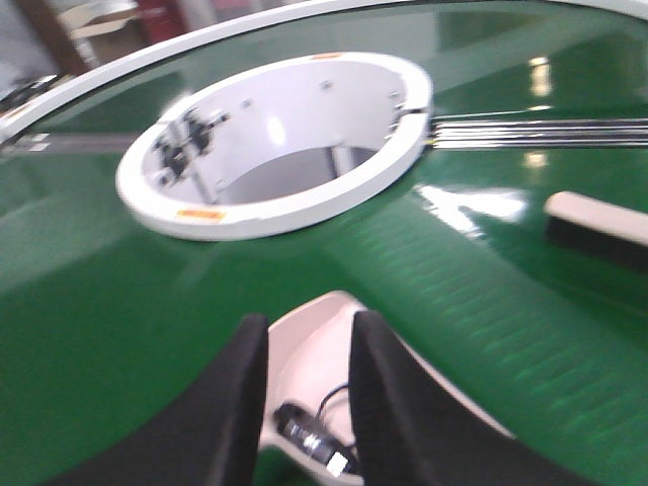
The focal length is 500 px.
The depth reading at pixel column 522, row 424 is 42.5 cm.
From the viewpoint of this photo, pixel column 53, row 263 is 77.5 cm away.
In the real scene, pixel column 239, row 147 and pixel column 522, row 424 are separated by 91.6 cm, point to point.
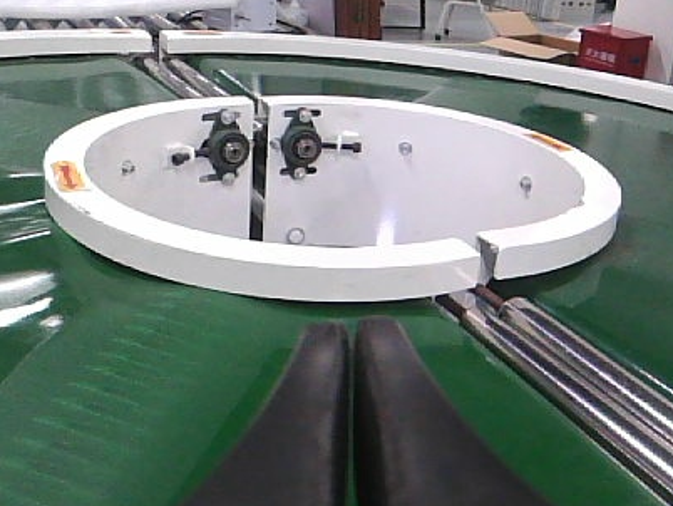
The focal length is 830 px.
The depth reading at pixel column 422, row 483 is 7.9 cm.
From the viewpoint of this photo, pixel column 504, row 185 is 111.5 cm away.
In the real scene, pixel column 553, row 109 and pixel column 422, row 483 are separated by 142.7 cm, point to point.
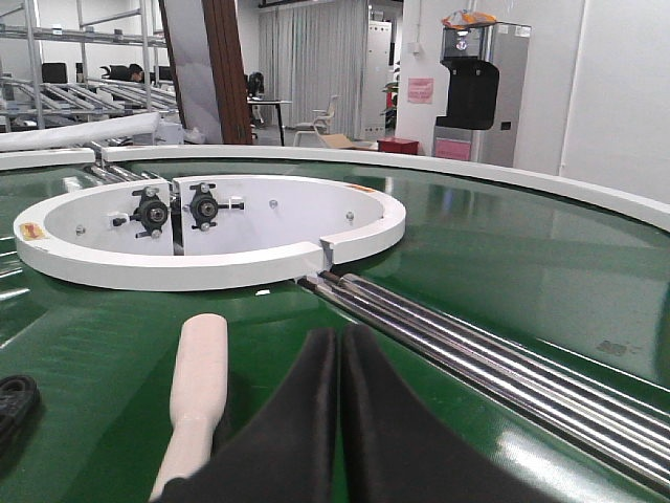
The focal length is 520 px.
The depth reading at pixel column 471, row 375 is 48.0 cm.
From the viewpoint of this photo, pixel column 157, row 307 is 59.2 cm away.
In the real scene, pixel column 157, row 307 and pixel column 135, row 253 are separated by 49.6 cm, point to point.
